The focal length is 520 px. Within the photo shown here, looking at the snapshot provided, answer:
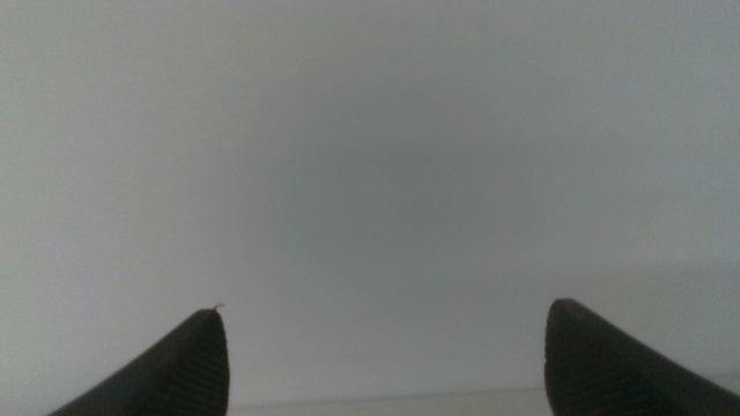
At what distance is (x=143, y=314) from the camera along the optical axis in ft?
2.04

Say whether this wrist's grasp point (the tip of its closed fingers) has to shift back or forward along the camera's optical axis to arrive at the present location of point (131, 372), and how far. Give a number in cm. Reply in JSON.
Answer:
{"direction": "back", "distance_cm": 3.1}

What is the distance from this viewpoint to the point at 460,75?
0.56 metres

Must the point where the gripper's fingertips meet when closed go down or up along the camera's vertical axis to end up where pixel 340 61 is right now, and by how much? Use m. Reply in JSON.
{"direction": "up", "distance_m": 0.182}

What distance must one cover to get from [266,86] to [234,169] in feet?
0.32

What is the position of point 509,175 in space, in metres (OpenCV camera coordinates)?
(0.161, -0.038, 0.604)

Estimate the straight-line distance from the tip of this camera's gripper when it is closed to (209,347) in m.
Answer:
0.04

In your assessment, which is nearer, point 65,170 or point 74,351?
point 65,170

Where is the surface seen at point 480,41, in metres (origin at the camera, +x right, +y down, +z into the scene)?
(0.115, -0.174, 0.545)

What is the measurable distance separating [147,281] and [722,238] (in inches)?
27.63

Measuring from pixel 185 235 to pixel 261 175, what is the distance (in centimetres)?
11.2

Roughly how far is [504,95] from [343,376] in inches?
15.84

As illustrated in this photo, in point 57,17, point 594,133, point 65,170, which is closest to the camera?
point 57,17

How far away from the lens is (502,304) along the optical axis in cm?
66.8

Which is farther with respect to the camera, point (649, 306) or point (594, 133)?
point (649, 306)

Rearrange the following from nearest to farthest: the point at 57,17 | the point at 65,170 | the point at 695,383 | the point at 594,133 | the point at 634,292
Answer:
the point at 695,383 → the point at 57,17 → the point at 65,170 → the point at 594,133 → the point at 634,292

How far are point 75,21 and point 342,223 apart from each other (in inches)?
13.15

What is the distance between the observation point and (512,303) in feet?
2.20

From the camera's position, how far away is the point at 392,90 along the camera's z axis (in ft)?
1.83

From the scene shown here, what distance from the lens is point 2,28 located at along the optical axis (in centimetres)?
49.5

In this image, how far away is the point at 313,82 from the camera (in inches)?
21.49

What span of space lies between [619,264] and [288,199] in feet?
1.37

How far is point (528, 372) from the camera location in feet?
2.33

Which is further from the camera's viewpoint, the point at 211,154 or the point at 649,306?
the point at 649,306

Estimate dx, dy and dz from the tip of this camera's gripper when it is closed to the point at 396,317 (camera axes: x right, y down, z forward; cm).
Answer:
(2.9, 10.6, 53.9)

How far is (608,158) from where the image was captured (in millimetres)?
608

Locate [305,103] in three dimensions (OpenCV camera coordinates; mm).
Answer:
(-67, -111, 553)
